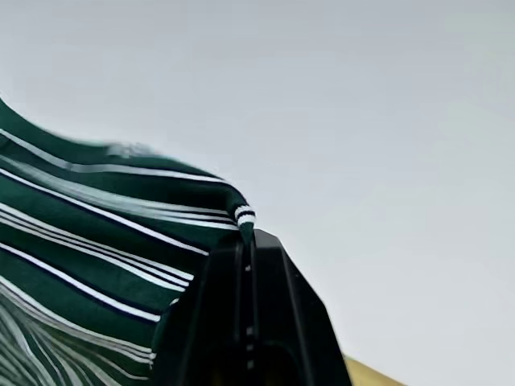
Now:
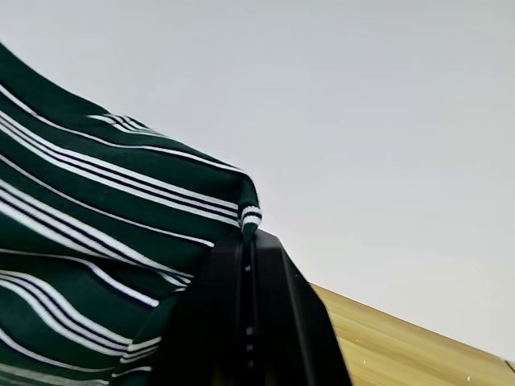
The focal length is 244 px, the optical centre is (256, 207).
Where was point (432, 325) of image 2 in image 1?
out of view
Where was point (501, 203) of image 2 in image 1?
out of view
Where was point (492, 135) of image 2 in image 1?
out of view
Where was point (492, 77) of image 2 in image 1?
out of view
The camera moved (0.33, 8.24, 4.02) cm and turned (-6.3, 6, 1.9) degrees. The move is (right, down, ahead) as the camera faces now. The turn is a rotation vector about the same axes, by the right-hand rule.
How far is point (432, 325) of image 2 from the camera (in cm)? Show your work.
Match in image 1: out of view, so can't triangulate
Estimated depth: about 53.5 cm
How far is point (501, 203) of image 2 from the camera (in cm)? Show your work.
Match in image 1: out of view, so can't triangulate
Estimated depth: about 42.7 cm
